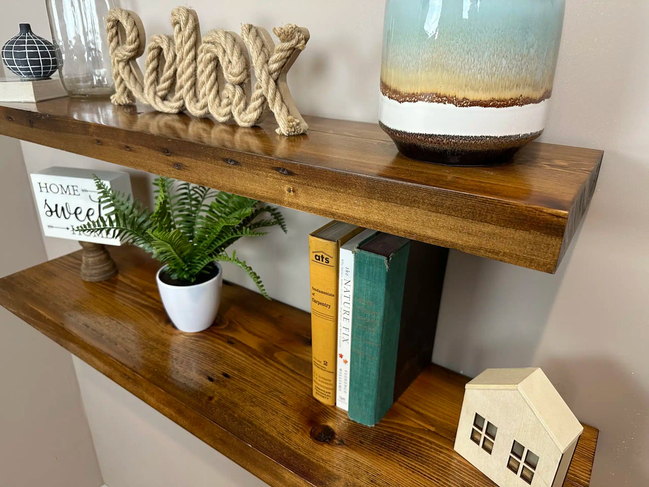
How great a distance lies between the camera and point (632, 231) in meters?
0.49

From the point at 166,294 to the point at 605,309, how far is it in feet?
2.06

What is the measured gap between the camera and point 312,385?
2.15 ft

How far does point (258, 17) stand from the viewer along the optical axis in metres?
0.66

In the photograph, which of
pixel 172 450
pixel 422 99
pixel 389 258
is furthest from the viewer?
pixel 172 450

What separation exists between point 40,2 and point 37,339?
0.93 m

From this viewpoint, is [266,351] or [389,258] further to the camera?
[266,351]

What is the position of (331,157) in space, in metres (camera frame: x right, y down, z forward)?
(0.01, -0.08, 0.44)

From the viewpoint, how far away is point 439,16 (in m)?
0.34

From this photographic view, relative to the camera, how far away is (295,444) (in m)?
0.56

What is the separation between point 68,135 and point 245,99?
275 millimetres

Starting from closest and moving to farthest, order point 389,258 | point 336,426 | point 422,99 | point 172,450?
point 422,99 → point 389,258 → point 336,426 → point 172,450

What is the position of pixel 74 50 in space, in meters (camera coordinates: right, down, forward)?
(-0.43, -0.33, 0.77)

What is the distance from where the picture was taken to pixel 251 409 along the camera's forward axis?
24.0 inches

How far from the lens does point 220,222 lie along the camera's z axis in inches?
27.0

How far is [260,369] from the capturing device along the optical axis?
0.69 metres

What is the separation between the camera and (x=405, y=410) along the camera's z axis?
0.61m

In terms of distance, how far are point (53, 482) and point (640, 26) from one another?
1844mm

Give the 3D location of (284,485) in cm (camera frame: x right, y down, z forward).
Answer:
(-5, 28, 53)

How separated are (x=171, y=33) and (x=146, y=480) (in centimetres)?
126

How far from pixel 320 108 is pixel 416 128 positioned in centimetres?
31

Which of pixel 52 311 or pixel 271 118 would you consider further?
pixel 52 311

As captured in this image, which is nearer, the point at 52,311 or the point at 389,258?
the point at 389,258
